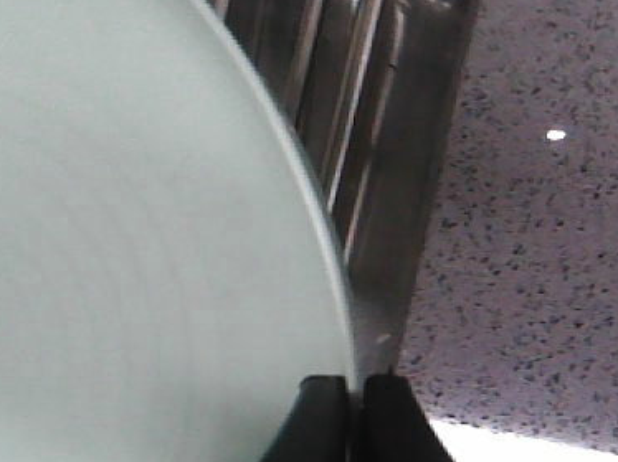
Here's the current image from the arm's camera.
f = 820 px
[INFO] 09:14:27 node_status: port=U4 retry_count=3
Say which is nearer to the lens: pixel (x=600, y=99) or the plate @ (x=47, y=276). Answer in JSON.
Answer:
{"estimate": "plate @ (x=47, y=276)"}
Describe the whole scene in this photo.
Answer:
A large, pale, round plate-like object fills the left side, with its curved rim at the gripper's dark fingertips. Behind it is a dark, ridged object that looks like a rack or tray, resting by a speckled purplish-grey surface. A bright white strip shows along the bottom right.
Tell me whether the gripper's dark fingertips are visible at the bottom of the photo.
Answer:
Yes, two dark fingertips show at the bottom edge.
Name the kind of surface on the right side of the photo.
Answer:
A speckled, stone-like countertop
Which is nearest the camera out of pixel (x=58, y=373) and pixel (x=237, y=197)? Answer in JSON.
Answer:
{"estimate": "pixel (x=237, y=197)"}
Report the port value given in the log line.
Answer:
The port value is U4.
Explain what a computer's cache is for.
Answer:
A cache keeps frequently used data close at hand so that it can be accessed faster.
How far away does pixel (x=230, y=198) sit from the point where this was shot (mm)? Answer in JSON.
Answer:
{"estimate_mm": 149}
